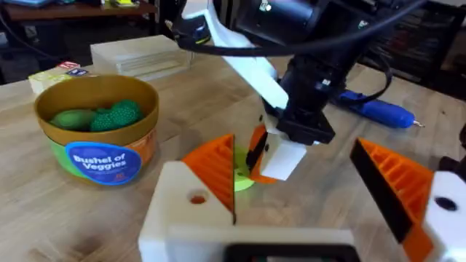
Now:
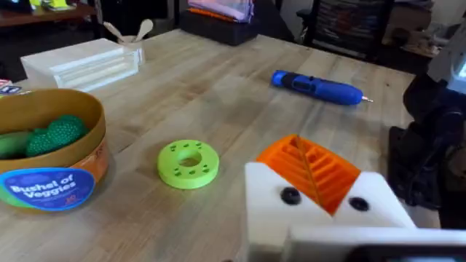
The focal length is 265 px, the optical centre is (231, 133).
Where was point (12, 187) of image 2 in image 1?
[74, 156]
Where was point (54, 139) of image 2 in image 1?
[115, 119]
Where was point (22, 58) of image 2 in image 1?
[92, 46]
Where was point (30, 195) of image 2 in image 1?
[87, 166]
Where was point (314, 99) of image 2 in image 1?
[360, 116]
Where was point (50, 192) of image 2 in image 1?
[104, 166]
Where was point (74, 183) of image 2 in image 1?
[125, 162]
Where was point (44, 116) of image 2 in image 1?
[106, 98]
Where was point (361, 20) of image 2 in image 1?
[420, 42]
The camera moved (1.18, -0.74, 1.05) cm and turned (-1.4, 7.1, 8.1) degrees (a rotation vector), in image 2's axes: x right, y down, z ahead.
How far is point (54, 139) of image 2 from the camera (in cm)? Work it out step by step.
In image 1: (115, 119)
Lens distortion: small
Corrected for the turn = (115, 119) rotated by (1.4, -7.1, -8.1) degrees = (72, 131)
Shift in x = 72 - 54 = 18 px
Pixels from centre = 72 - 231 = -159 px
Depth = (focal length * move right - pixels from centre * move ahead) / shift = (265 * 1.18 - (-159) * 1.05) / 18 = (312.7 - (-166.95)) / 18 = 479.65 / 18 = 26.6 cm
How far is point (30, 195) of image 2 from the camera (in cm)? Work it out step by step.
In image 1: (87, 166)
Lens distortion: small
Corrected for the turn = (87, 166) rotated by (1.4, -7.1, -8.1) degrees = (48, 186)
Shift in x = 48 - 30 = 18 px
Pixels from centre = 48 - 231 = -183 px
Depth = (focal length * move right - pixels from centre * move ahead) / shift = (265 * 1.18 - (-183) * 1.05) / 18 = (312.7 - (-192.15)) / 18 = 504.85 / 18 = 28.0 cm
